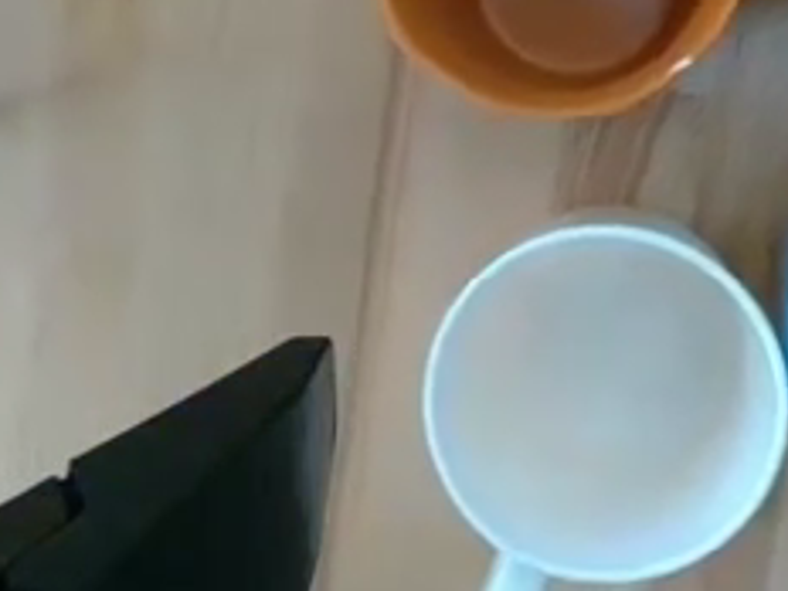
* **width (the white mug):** 9 centimetres
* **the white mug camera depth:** 31 centimetres
